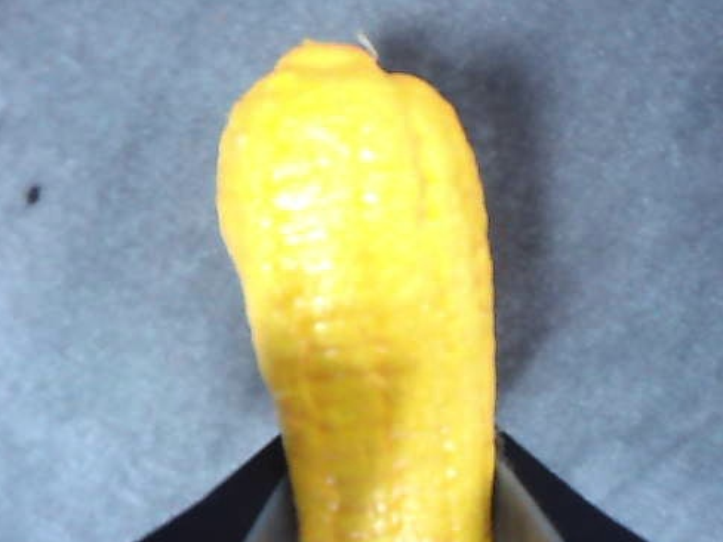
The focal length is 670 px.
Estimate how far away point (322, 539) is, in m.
0.10
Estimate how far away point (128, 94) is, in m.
0.13
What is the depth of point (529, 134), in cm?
12.9
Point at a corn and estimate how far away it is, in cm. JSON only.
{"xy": [362, 393], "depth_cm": 9.7}
